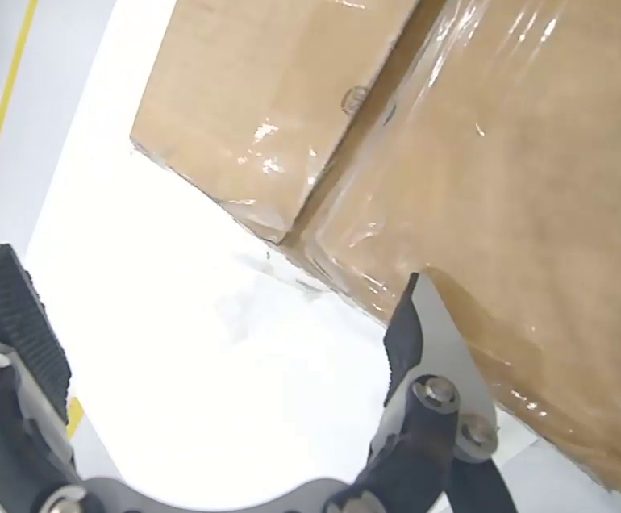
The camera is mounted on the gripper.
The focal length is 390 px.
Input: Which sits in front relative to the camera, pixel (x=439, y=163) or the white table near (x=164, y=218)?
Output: Pixel (x=439, y=163)
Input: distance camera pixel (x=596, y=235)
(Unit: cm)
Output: 11.4 centimeters
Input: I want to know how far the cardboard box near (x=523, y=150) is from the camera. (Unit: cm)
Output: 12.1 centimeters
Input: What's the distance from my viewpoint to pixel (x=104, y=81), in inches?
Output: 17.6 inches
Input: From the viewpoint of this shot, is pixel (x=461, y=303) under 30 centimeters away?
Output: Yes
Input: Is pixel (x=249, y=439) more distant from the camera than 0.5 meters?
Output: No
